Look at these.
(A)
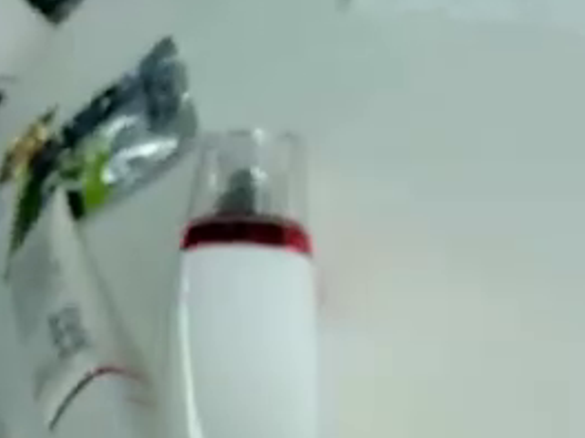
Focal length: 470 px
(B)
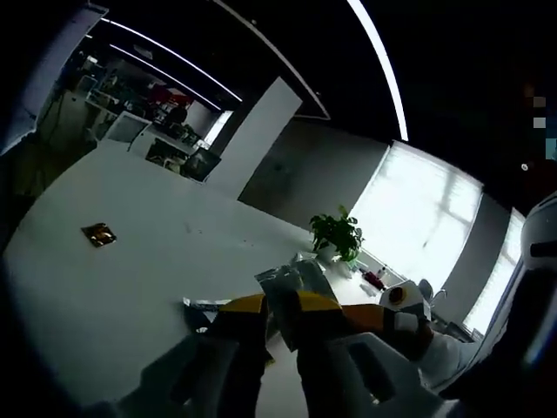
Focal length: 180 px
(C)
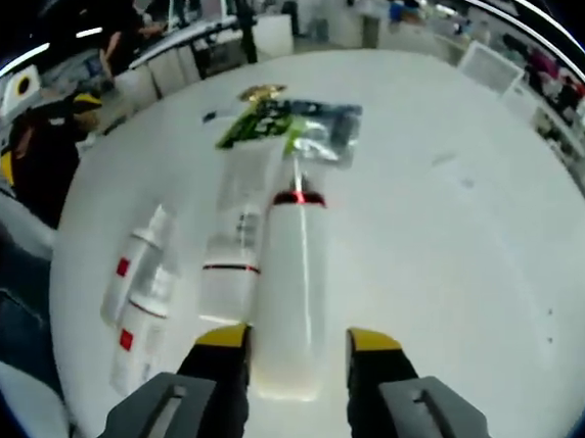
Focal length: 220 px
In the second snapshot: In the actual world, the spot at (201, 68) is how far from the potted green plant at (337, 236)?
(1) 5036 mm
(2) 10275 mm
1
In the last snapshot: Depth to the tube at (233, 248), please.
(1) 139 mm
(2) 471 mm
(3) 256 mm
1
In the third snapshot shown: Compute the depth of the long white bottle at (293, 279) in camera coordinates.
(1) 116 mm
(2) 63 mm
1
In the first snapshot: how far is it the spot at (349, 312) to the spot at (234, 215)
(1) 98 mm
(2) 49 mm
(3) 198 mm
2
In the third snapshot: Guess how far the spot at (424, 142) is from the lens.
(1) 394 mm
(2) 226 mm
2
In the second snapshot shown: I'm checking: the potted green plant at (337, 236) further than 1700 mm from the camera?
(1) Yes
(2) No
2
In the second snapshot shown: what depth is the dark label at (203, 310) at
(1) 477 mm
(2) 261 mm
2
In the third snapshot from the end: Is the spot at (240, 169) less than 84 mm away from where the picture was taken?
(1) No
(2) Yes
1
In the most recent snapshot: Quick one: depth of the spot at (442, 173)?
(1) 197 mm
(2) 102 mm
1
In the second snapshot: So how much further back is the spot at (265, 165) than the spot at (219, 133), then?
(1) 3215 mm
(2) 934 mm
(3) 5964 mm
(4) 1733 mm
2
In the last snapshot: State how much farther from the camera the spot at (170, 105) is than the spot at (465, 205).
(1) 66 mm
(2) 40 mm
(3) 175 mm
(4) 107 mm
3
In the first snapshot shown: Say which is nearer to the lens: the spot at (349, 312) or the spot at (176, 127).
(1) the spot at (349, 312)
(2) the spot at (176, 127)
1
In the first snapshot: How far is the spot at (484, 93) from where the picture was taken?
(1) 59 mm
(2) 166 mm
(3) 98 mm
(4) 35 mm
2
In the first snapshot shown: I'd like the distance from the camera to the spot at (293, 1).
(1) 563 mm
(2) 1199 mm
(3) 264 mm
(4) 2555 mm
3
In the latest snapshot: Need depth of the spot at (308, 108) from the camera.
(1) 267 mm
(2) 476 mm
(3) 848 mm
1
